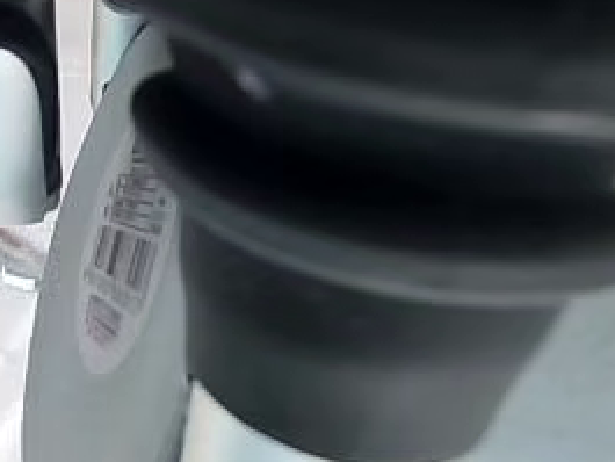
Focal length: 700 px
Need depth of the point at [309, 138] from the camera. No need to be exact. Answer: About 6 cm
Of the point at [509, 386] and the point at [52, 361], which sits deeper in the scene? Answer: The point at [52, 361]
what depth is the point at [398, 35] at
No need to be exact. Answer: About 6 cm
What's the straight distance from the point at [509, 386] over to the point at [309, 138]? No need to be exact. Answer: About 3 cm
what depth is the point at [149, 395] at
No need to be exact. Answer: About 9 cm
Let me know the depth of the point at [432, 316]. No need to be exact. Answer: About 7 cm
How far does the point at [388, 456] lie from the point of view of this shot? No need to be exact. Answer: About 7 cm
Not the pixel distance, the real one: how far is the point at [149, 395] from the point at [52, 361]? No need to be exact. Answer: About 5 cm
